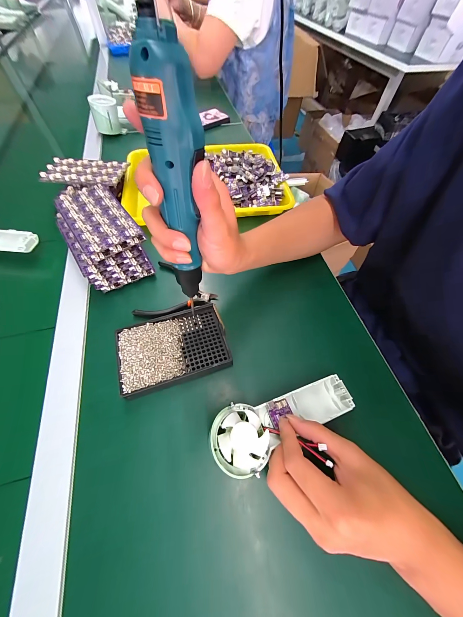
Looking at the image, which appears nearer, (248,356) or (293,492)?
(293,492)

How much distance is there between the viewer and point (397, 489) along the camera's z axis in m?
0.191

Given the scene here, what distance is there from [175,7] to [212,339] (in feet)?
4.056

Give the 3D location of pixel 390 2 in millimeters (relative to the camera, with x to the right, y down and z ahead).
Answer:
(671, -1295, 927)

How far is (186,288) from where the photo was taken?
25.4 cm

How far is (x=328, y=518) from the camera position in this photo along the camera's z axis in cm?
16.3

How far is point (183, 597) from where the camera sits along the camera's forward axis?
30.8 cm

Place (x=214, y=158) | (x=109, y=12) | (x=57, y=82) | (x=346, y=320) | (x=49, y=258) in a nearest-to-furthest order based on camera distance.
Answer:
(x=346, y=320)
(x=49, y=258)
(x=214, y=158)
(x=109, y=12)
(x=57, y=82)

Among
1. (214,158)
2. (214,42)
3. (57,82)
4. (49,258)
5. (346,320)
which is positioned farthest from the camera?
(57,82)

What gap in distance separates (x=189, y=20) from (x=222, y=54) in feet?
1.132

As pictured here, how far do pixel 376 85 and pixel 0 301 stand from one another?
2.419 meters

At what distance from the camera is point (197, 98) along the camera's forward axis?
2.584 ft

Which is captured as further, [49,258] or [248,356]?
[49,258]

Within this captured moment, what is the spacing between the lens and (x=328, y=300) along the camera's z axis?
358 millimetres

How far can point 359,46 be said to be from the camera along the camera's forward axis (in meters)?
1.010

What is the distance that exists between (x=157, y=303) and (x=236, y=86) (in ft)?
3.116

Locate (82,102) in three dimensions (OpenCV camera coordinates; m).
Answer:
(-1.153, -1.596, 1.697)

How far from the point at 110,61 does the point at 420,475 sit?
5.027 feet

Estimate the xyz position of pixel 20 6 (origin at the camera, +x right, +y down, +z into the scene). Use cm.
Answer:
(-111.1, -159.4, 115.4)

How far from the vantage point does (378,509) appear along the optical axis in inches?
6.72

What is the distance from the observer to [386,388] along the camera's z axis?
0.290 metres

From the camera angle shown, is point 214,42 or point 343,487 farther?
point 214,42

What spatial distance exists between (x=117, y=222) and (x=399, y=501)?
0.452 metres
